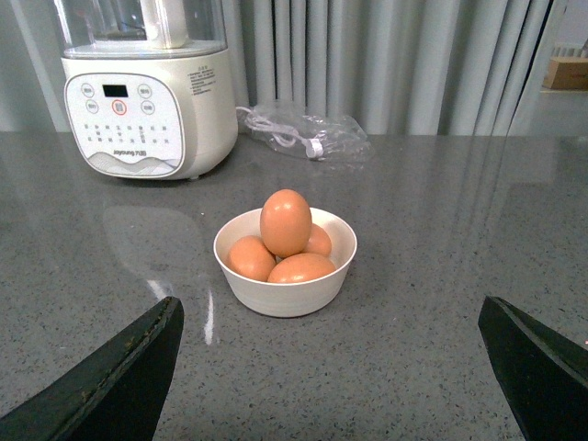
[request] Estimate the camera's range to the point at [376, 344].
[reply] 26.6 cm
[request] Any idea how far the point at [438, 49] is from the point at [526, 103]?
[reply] 19.9 cm
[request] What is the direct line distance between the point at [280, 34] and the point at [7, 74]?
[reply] 54.5 cm
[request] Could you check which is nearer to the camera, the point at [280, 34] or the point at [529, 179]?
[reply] the point at [529, 179]
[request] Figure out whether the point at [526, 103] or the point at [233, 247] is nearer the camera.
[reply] the point at [233, 247]
